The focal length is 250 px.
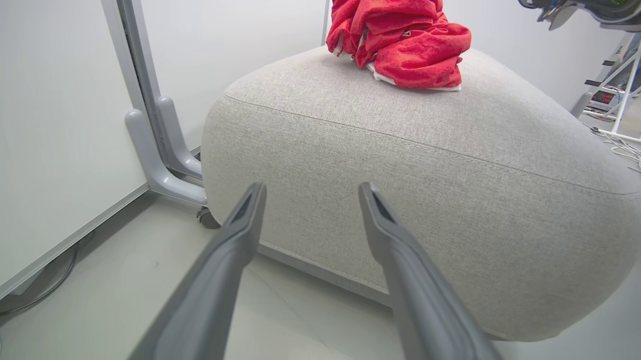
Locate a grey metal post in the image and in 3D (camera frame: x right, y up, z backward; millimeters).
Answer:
[149, 124], at (-358, 101, -511)

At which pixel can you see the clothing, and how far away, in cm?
(401, 44), 29.1 cm

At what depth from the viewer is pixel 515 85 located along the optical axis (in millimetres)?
372

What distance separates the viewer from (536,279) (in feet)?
0.781

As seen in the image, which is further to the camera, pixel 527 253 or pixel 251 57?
pixel 251 57

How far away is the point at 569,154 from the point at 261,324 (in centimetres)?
46.9

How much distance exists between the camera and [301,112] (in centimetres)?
28.8

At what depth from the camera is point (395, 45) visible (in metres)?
0.298

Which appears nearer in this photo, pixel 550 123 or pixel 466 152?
pixel 466 152

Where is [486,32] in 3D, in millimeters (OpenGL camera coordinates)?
(751, 631, -1069)

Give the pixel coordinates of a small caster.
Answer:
(206, 217)

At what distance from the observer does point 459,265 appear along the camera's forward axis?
0.264 metres

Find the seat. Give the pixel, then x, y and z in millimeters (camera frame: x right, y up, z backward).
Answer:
(401, 175), at (85, -4, -252)

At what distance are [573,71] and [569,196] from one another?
131.4cm

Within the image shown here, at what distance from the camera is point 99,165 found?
1.406 ft

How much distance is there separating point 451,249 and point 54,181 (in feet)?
1.877

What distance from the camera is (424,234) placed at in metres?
0.263

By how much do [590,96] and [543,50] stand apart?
1.008ft

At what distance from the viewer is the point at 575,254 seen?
0.217 metres

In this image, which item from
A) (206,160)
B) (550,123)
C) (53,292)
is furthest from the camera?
(53,292)

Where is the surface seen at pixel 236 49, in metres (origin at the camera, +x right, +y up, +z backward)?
(-0.240, 0.356, -0.705)
